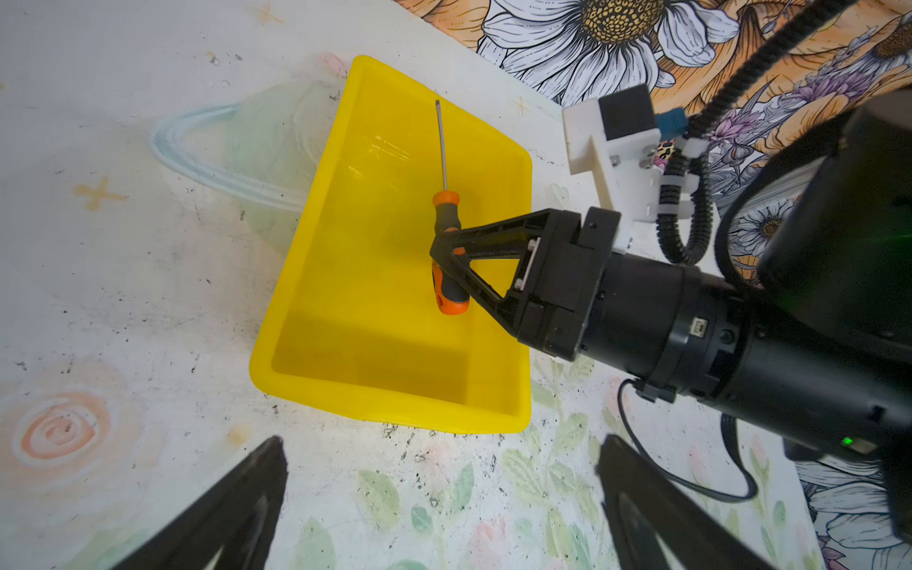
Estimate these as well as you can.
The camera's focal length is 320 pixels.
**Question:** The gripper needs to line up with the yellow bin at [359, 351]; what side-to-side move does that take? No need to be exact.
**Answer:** Left: 7 cm

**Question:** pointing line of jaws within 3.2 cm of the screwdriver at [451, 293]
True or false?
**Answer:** True

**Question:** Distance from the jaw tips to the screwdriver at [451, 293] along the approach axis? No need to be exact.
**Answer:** About 12 cm

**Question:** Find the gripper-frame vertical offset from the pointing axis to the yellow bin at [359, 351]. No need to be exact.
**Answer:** Down: 8 cm

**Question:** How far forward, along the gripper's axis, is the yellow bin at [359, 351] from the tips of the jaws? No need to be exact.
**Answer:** About 14 cm

